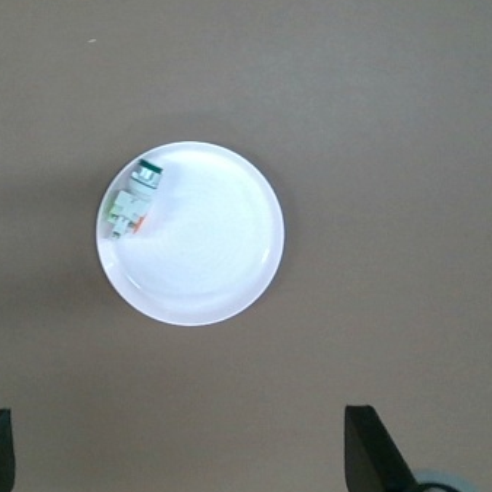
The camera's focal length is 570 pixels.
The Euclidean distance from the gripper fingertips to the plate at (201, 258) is 0.41 metres.
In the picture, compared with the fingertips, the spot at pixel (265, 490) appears lower.
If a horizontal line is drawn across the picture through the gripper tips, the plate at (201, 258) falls above it.
